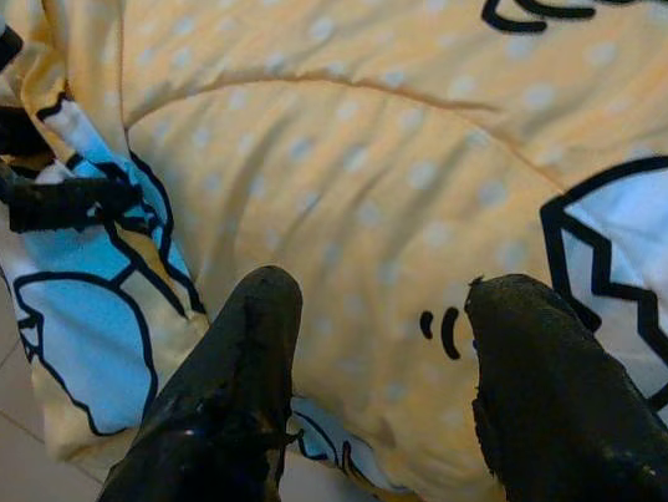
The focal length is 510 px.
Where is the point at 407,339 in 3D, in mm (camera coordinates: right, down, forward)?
(32, 39, 220)

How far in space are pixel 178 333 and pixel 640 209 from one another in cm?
21.4

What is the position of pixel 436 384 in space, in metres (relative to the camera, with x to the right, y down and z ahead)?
(0.045, 0.059, 0.223)

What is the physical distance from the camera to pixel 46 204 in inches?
9.42

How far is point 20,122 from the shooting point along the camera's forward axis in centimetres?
26.6

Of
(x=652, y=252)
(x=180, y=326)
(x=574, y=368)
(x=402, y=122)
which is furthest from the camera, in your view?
(x=180, y=326)

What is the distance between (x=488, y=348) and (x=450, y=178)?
11.7 cm

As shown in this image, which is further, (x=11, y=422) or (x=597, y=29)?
(x=11, y=422)

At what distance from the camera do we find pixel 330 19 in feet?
0.763

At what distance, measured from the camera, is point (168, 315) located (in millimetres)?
261

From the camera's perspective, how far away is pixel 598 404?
0.203 ft

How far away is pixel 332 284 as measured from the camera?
0.750ft

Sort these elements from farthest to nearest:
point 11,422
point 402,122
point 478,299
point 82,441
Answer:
point 11,422
point 82,441
point 402,122
point 478,299

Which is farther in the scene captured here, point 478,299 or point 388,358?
point 388,358

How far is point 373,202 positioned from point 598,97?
0.093 metres

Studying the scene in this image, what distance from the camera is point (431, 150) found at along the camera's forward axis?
0.202 m

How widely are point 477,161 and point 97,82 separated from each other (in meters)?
0.201

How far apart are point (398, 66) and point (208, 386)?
18.1 centimetres

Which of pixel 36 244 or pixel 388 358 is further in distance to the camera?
pixel 36 244

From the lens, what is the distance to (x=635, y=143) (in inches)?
6.86

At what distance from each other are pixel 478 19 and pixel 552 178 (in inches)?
3.03

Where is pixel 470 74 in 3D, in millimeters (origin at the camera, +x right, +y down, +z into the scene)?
(55, -72, 201)

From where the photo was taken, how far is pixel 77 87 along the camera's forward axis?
0.879 ft
